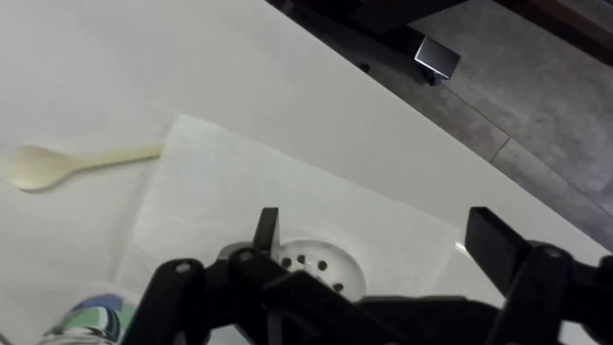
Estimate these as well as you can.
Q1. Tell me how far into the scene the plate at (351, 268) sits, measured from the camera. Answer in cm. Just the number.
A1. 33.1

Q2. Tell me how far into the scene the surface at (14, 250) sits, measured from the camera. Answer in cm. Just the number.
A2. 30.9

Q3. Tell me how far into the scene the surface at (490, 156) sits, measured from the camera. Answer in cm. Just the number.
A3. 117.9

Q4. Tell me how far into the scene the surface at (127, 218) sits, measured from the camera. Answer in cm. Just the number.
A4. 30.6

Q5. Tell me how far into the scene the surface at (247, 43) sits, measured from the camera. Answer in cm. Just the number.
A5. 27.7

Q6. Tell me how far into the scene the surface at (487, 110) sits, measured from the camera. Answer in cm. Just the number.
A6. 113.9

